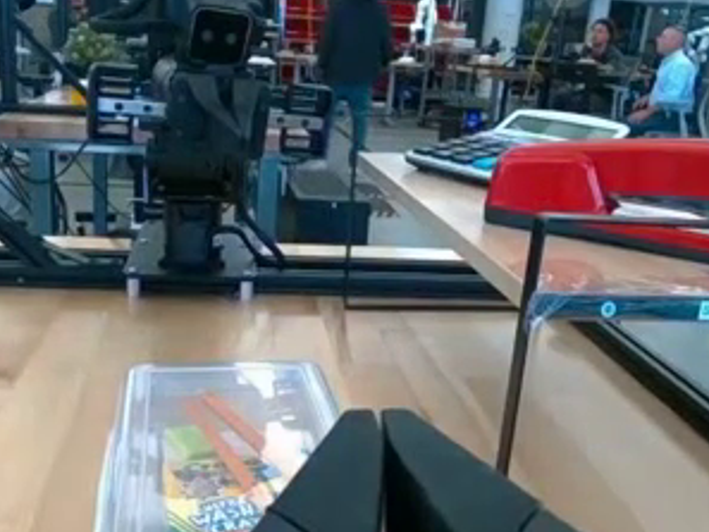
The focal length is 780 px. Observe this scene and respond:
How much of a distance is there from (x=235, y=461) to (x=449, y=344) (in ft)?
0.903

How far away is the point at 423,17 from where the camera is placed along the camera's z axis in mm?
4416

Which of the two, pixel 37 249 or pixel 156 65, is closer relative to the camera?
pixel 156 65

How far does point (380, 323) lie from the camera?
27.84 inches

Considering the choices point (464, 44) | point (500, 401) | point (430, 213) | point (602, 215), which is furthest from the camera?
point (464, 44)

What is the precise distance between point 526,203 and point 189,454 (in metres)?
0.247

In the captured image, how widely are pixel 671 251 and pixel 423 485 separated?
381 mm

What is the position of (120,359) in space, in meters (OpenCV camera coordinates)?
(-0.178, 0.071, 0.574)

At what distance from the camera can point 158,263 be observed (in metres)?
0.752

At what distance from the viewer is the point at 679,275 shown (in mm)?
391

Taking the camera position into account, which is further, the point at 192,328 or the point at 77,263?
the point at 77,263

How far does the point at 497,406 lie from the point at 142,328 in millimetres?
296

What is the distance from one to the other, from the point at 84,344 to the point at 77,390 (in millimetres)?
79

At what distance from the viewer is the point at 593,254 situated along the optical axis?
1.371ft

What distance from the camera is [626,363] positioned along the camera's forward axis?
0.674m

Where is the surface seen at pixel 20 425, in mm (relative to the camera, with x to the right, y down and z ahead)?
(-209, 100, 465)

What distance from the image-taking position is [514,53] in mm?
4650

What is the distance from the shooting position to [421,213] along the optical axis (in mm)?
509

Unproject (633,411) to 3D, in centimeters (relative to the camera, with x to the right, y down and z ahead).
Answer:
(20.9, 11.0, 58.3)

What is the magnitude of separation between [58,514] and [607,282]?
0.976 feet

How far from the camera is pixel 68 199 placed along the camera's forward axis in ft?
7.789

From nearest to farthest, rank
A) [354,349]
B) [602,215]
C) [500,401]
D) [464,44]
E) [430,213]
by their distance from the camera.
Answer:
[602,215] < [430,213] < [500,401] < [354,349] < [464,44]

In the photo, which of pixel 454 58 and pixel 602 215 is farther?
pixel 454 58
